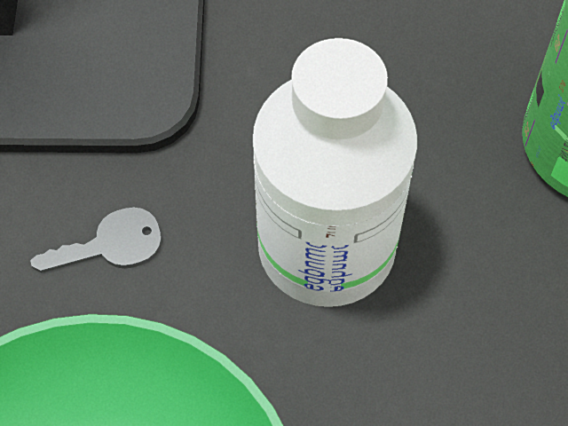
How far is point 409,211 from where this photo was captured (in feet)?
1.549

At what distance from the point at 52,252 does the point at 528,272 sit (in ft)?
0.628

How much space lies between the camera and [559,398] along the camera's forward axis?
435mm

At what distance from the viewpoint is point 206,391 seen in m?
0.406

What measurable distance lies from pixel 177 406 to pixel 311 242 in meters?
0.077

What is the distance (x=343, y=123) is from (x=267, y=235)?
82 mm

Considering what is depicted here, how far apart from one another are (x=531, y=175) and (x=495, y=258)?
1.68 inches

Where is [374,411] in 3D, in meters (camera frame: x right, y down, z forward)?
(0.034, 0.075, 0.433)

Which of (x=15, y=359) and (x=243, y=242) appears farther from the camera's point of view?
(x=243, y=242)

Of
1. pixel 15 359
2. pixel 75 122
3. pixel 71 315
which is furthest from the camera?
pixel 75 122

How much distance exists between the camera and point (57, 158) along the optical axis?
0.484 meters

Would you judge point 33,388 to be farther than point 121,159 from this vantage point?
No

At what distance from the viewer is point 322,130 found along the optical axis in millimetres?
362

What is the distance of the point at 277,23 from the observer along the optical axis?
0.516m

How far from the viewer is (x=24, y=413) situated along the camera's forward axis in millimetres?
414

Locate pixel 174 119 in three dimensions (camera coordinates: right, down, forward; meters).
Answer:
(-0.046, -0.039, 0.481)

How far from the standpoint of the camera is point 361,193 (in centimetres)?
37.8
